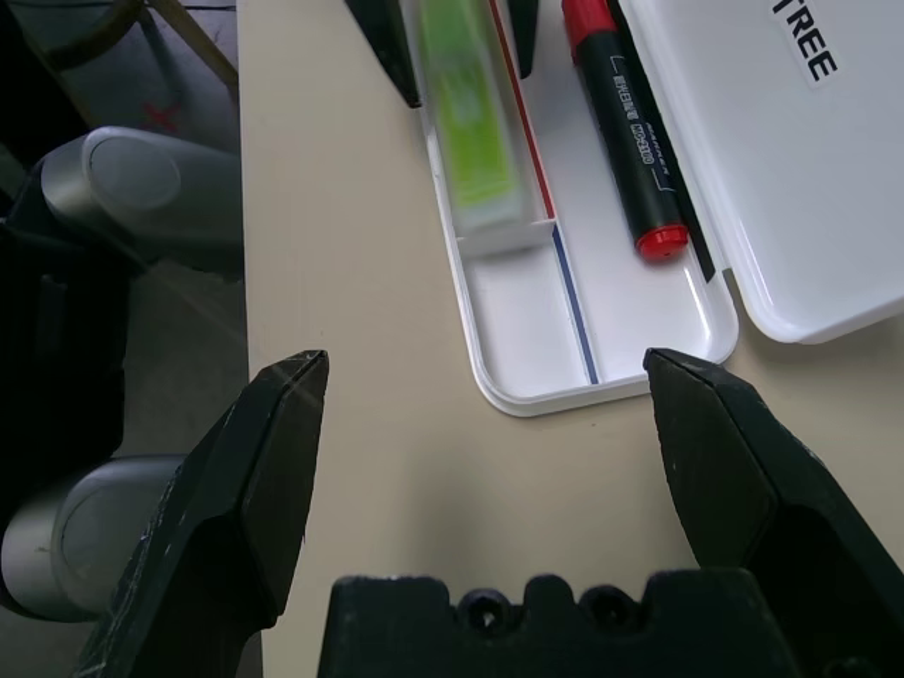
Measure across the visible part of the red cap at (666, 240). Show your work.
Real span ~ 1.7 cm
Edge pixels: (640, 254), (687, 231)
Span in pixels = sqrt((687 - 640)**2 + (254 - 231)**2) = 52 px
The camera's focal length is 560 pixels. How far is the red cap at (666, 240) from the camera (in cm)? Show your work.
Distance from the camera = focal length * real span / span in pixels = 560 * 1.7 / 52 = 18.3 cm
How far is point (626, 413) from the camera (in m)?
0.184
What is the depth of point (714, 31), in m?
0.189
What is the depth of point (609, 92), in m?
0.204
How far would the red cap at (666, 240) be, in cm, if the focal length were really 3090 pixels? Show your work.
Distance from the camera = focal length * real span / span in pixels = 3090 * 1.7 / 52 = 101.0 cm
